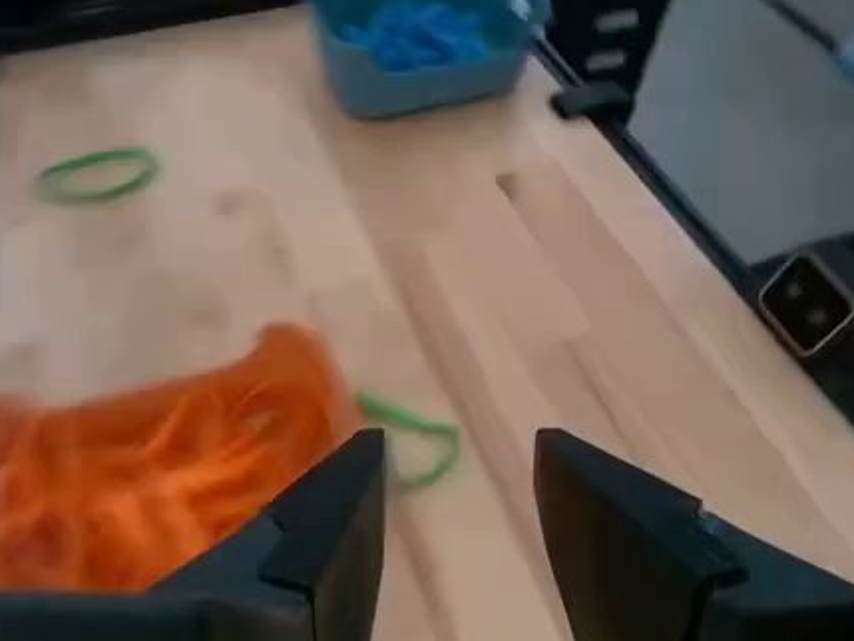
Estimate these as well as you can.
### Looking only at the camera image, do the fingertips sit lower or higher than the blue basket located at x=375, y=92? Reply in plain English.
The fingertips are lower in the camera image.

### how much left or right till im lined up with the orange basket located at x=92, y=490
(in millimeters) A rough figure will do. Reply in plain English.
Lining my fingers up with the orange basket located at x=92, y=490 takes a sideways move of 136 millimetres to the left.

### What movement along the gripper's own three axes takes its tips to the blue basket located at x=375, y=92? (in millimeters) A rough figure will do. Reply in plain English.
My fingers reach the blue basket located at x=375, y=92 once I move 31 millimetres to the left, 74 millimetres up and 361 millimetres forward.

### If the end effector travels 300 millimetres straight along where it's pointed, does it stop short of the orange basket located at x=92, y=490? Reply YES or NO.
NO

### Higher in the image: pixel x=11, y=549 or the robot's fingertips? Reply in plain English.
The robot's fingertips are higher in the image.

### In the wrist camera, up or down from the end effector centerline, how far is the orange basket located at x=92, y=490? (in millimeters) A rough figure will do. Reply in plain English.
In the gripper's frame, the orange basket located at x=92, y=490 sits relative to its pointing line, up or down, at 83 millimetres down.

